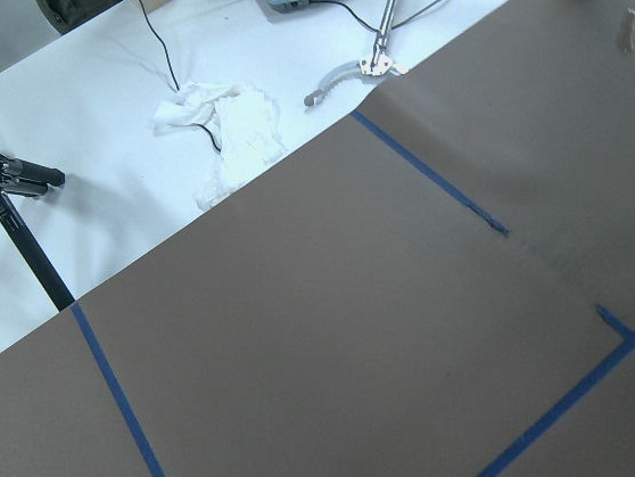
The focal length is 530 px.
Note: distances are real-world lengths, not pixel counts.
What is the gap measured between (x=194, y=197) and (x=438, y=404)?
485 millimetres

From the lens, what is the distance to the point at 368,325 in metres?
0.527

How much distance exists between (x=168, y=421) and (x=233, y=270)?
17.1 cm

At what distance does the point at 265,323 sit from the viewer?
0.544 m

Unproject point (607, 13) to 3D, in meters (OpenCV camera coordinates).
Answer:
(0.401, -0.312, 0.737)

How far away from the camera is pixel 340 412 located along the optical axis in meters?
0.482

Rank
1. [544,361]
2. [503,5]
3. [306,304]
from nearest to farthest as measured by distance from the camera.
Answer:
[544,361], [306,304], [503,5]

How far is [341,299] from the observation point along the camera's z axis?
1.796 feet

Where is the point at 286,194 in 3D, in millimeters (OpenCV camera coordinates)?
(-38, -53, 639)

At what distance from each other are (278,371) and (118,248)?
1.226 ft

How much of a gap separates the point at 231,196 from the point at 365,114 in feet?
0.677

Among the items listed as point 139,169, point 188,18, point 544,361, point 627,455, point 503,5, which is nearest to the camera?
point 627,455

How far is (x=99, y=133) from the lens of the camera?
0.911 m

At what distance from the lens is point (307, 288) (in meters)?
0.561

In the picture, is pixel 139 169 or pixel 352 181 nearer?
pixel 352 181

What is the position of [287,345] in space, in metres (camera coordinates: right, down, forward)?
(-0.030, 0.107, 0.526)

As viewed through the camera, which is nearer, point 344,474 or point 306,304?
point 344,474

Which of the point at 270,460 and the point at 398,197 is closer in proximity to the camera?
the point at 270,460

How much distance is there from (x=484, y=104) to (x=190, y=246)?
40.6 centimetres

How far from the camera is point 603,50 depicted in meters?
0.700

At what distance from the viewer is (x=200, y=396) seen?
1.667ft

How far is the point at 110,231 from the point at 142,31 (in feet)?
1.619

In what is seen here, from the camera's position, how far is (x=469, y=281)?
0.539 metres
